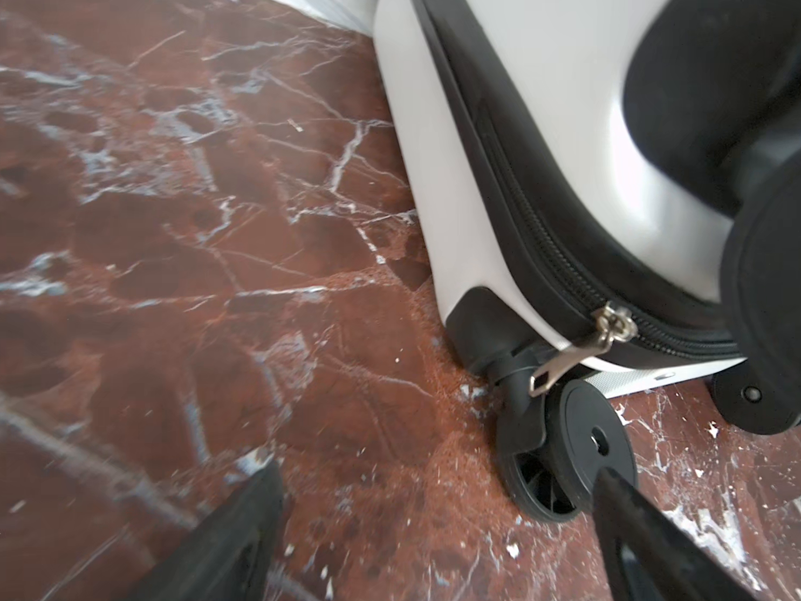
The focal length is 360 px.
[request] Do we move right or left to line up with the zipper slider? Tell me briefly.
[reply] The zipper slider lies to the gripper's right.
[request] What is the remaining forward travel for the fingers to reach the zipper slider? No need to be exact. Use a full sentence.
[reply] Counting only the direction the gripper points, the zipper slider is ahead of the jaw tips by 3 cm.
